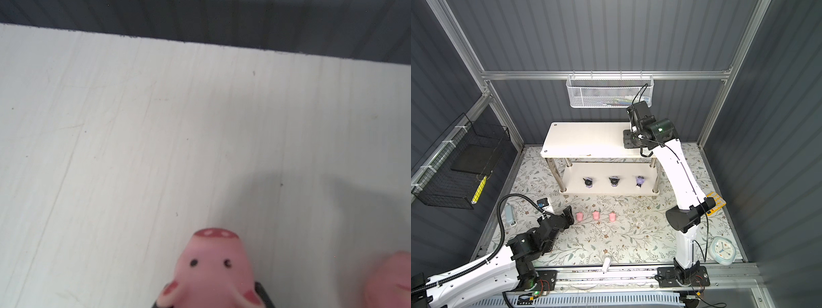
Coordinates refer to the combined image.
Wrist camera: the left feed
Current distance from fingertips to the held pig at (214, 284)? Measure in centimeters. 2.5 cm
